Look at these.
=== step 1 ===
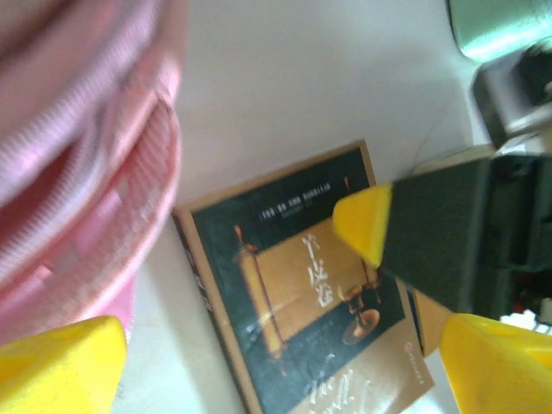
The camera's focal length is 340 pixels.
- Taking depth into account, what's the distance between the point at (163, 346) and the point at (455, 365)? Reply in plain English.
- 142 mm or so.
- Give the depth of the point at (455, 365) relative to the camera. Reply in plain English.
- Roughly 88 mm.
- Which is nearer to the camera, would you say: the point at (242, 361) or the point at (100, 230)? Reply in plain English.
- It's the point at (100, 230).
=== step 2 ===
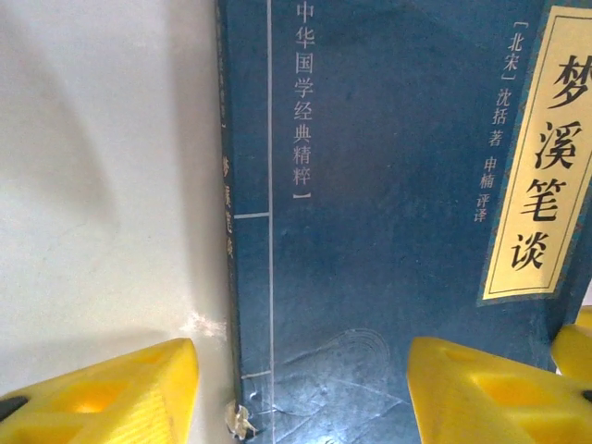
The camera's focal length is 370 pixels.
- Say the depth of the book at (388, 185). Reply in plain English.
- 98 mm from the camera.
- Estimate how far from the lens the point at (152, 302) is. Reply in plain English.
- About 96 mm from the camera.
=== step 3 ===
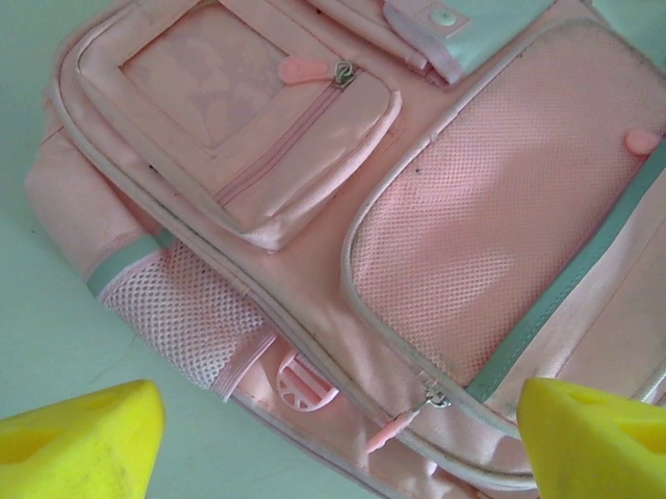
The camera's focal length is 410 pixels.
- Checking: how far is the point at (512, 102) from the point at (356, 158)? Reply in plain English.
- ~96 mm
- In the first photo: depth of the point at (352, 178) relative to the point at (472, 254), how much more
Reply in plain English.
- That's about 118 mm.
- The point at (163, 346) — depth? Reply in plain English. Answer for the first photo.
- Its depth is about 177 mm.
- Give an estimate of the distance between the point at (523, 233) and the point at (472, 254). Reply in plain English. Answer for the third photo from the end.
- Somewhere around 21 mm.
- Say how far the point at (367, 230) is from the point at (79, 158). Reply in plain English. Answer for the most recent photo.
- About 150 mm apart.
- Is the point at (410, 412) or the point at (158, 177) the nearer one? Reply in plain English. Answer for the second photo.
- The point at (158, 177) is closest.
